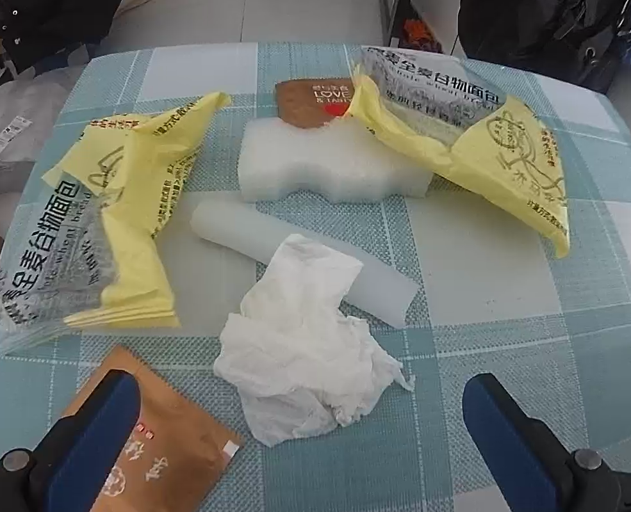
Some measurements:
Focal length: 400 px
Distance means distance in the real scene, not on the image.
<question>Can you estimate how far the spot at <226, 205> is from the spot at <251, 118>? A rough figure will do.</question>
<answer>0.07 metres or so.</answer>
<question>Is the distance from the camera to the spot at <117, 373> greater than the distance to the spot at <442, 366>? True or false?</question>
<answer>False</answer>
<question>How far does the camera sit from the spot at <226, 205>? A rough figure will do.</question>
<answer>Estimated at 0.16 metres.</answer>
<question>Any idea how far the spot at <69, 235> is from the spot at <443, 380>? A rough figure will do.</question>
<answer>I get 0.17 metres.</answer>
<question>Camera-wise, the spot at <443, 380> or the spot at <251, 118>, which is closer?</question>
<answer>The spot at <443, 380> is nearer.</answer>
